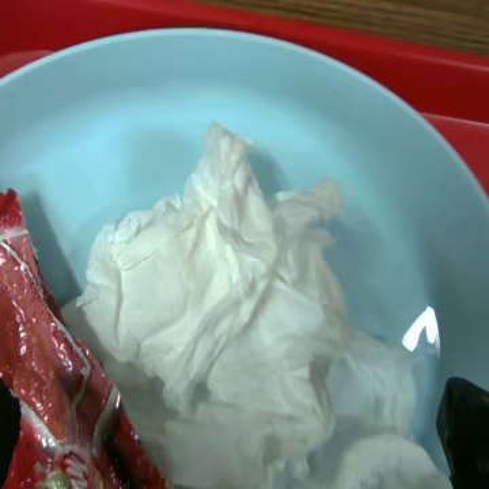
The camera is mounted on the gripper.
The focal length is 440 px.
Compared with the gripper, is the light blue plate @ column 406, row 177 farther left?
No.
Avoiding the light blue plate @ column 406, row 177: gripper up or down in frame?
Down.
